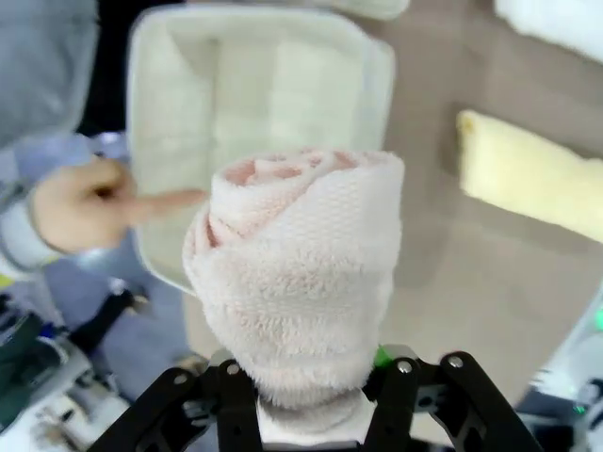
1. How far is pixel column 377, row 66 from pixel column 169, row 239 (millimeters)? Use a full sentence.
The actual distance between pixel column 377, row 66 and pixel column 169, row 239 is close to 291 millimeters.
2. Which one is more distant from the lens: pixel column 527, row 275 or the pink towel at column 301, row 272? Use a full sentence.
Between pixel column 527, row 275 and the pink towel at column 301, row 272, the object deeper in the scene is pixel column 527, row 275.
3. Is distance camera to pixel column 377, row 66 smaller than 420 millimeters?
yep
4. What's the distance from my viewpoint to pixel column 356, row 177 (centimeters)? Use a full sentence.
Along the camera's viewing axis, pixel column 356, row 177 is 8.7 centimeters out.
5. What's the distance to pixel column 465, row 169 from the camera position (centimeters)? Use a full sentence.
Measured from the camera, pixel column 465, row 169 is 28.9 centimeters away.
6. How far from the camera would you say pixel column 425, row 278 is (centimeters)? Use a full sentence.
From the lens, pixel column 425, row 278 is about 39.8 centimeters away.
